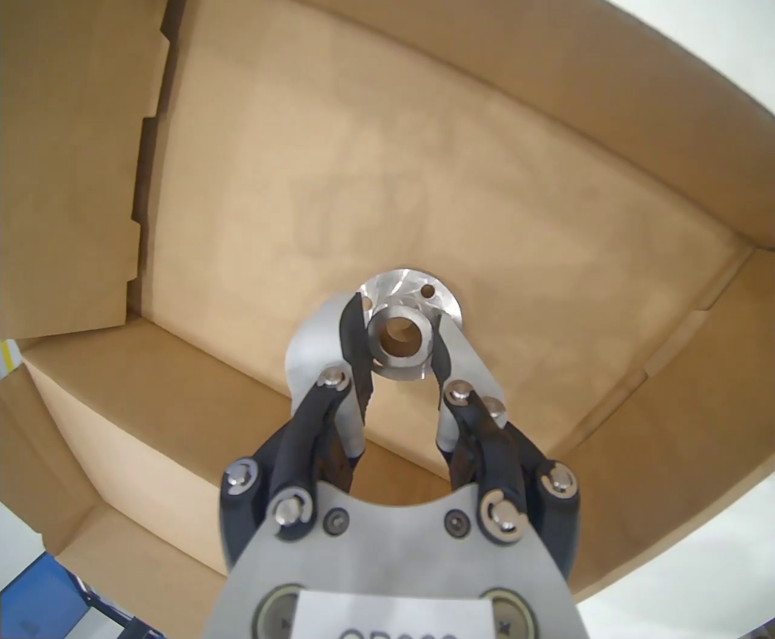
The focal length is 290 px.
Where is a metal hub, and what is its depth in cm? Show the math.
Location: (402, 300)
Edge pixels: (404, 269), (424, 376)
Apparent size = √((424 - 404)² + (376 - 269)²) = 109 px
Actual size ≈ 5.4 cm
Distance from the camera = focal length × actual size / apparent size = 290 × 5.4 / 109 = 14.4 cm
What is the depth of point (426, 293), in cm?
14.7
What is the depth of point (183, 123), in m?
0.143
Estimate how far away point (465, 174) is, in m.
0.128
